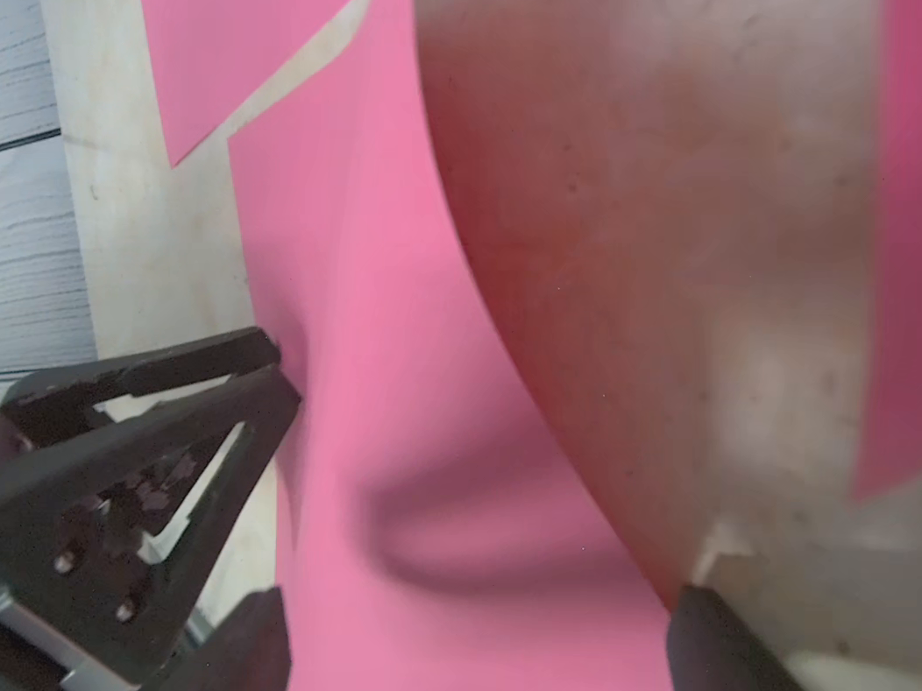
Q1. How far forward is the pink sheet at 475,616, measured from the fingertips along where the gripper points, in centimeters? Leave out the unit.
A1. 2.6

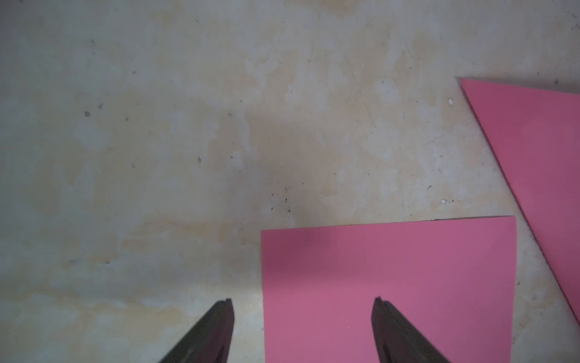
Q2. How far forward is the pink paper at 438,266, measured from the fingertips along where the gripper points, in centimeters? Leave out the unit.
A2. 4.1

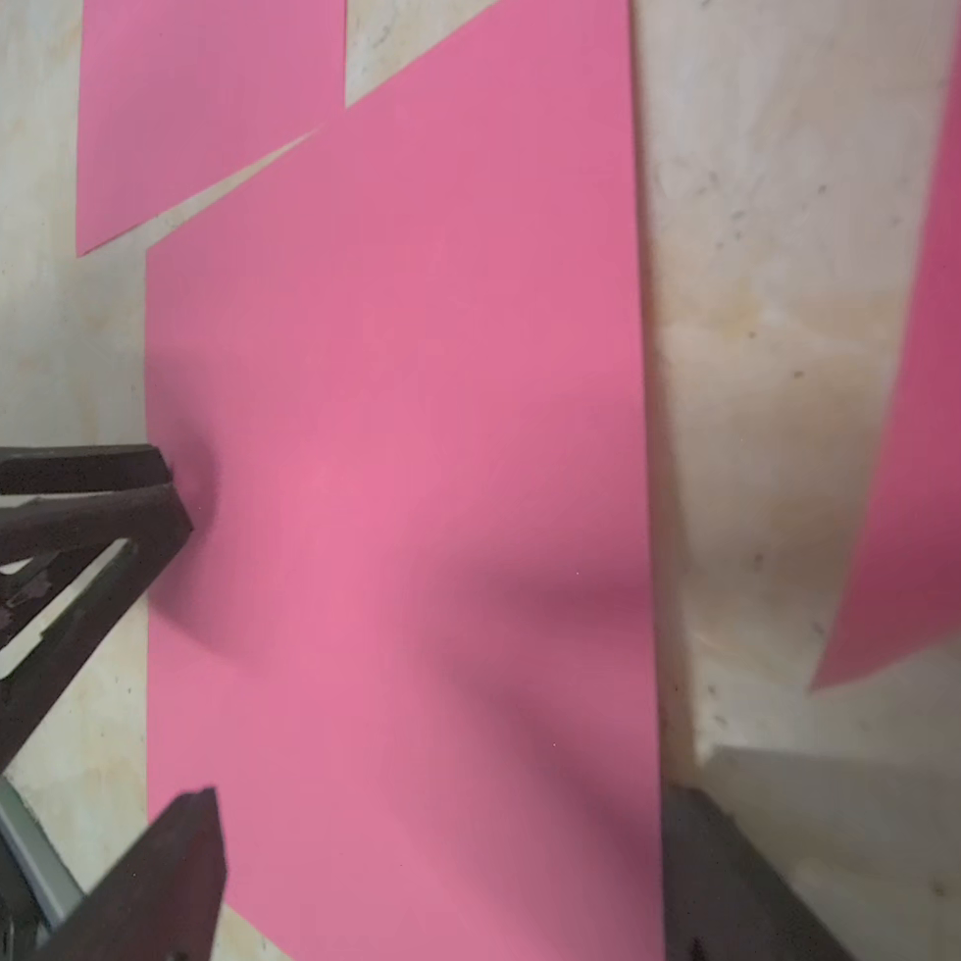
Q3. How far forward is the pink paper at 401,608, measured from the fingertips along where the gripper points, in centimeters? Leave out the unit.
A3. 4.3

